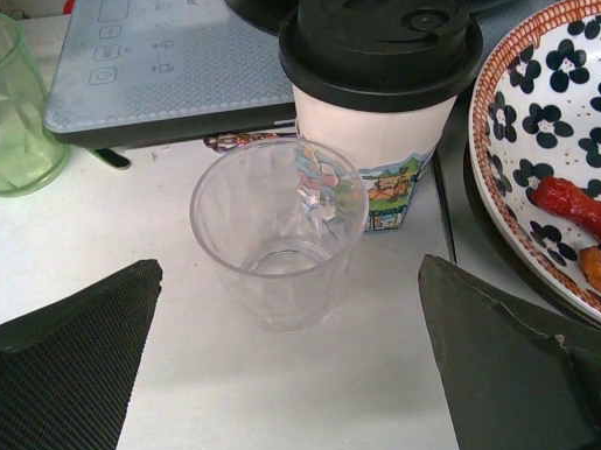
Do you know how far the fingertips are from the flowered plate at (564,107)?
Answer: My estimate: 20.8 centimeters.
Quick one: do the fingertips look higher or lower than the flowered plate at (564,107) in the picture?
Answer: The fingertips are lower in the picture.
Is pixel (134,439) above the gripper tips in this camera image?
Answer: No.
